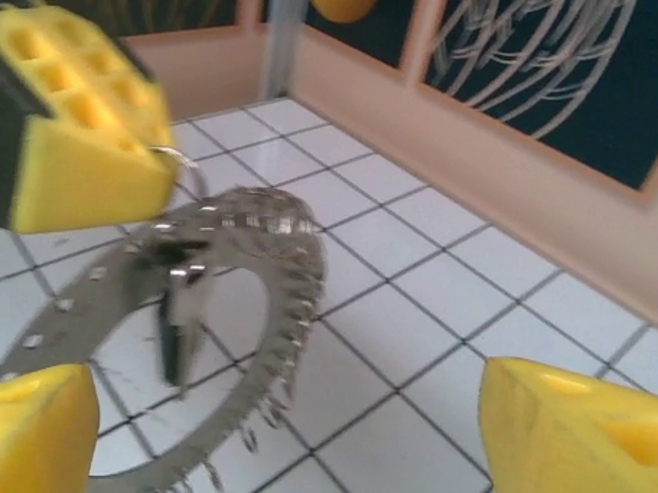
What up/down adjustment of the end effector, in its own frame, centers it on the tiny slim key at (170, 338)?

down: 4.1 cm

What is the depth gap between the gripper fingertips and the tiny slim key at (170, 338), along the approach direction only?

5.9 cm

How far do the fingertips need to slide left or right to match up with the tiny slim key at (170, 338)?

left: 3.2 cm

